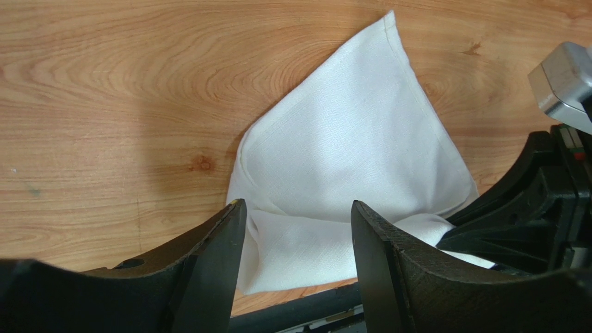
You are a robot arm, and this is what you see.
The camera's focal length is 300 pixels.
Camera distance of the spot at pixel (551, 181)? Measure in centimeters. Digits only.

17.3

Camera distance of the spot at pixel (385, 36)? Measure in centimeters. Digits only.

23.3

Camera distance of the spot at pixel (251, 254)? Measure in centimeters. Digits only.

20.3

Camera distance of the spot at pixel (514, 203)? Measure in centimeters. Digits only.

20.2

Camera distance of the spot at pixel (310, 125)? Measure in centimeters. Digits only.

22.1

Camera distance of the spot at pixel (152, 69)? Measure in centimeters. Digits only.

17.4

